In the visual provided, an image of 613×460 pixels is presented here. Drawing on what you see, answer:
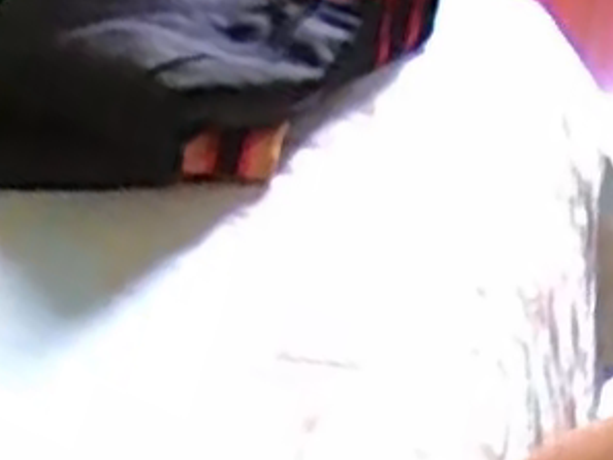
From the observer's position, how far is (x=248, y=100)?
32.24 inches

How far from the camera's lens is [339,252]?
2.592 feet

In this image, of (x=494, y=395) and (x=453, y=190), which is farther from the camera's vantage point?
(x=453, y=190)

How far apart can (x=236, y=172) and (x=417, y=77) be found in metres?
0.172

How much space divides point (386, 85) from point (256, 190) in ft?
0.460

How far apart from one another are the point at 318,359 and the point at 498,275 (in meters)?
0.147

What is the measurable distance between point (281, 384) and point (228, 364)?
30 millimetres

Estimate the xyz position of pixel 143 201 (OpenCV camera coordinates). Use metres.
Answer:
(-0.098, -0.017, 0.826)

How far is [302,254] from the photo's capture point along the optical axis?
0.786 meters

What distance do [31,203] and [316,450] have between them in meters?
0.262

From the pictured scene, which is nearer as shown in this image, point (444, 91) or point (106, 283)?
point (106, 283)

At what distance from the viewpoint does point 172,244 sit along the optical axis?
0.794m

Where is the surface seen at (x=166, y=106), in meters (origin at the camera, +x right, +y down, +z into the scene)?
(-0.082, -0.073, 0.809)

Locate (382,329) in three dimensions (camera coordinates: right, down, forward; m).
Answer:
(0.041, 0.054, 0.754)

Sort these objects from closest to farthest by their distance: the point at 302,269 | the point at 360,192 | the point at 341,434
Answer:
the point at 341,434
the point at 302,269
the point at 360,192

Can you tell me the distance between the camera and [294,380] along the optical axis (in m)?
0.714

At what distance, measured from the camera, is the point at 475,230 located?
82.7 cm

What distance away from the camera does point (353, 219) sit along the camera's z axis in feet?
2.705

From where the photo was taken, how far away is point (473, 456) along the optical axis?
71.3 cm

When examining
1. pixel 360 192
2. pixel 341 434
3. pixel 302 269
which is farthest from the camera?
pixel 360 192

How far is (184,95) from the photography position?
2.635 feet

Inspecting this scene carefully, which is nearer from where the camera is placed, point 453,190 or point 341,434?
point 341,434

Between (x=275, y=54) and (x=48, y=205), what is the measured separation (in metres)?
0.170
